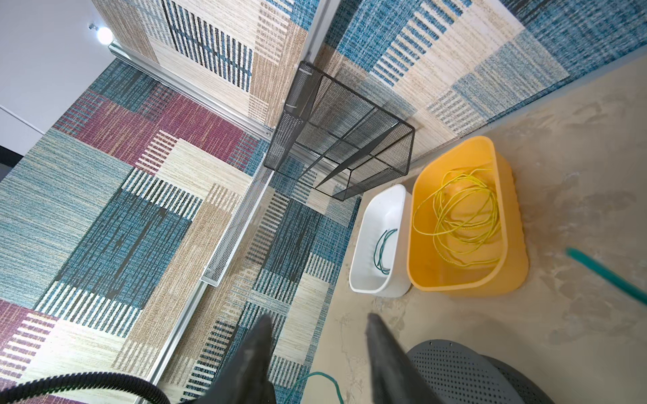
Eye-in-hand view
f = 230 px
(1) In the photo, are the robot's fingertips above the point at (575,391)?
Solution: Yes.
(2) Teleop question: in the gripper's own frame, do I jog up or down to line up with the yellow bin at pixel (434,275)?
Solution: In the gripper's frame, pointing straight at the yellow bin at pixel (434,275) requires the gripper to move down.
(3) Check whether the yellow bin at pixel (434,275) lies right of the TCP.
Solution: yes
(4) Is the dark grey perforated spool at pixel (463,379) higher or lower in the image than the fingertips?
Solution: In the image, the dark grey perforated spool at pixel (463,379) appears lower than the fingertips.
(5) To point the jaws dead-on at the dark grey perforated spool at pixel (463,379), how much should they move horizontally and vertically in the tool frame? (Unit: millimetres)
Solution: Move 160 millimetres to the right and 191 millimetres down.
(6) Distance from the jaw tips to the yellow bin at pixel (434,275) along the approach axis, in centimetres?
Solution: About 24.2 centimetres along the axis.
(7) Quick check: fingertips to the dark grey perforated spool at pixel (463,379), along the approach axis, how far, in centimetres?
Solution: Roughly 7.6 centimetres ahead of the tips.
